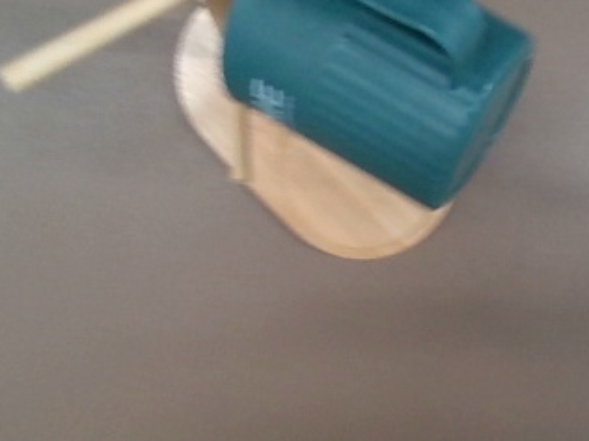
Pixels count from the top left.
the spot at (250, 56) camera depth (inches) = 10.4
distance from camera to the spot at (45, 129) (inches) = 20.3
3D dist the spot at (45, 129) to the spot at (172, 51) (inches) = 3.9
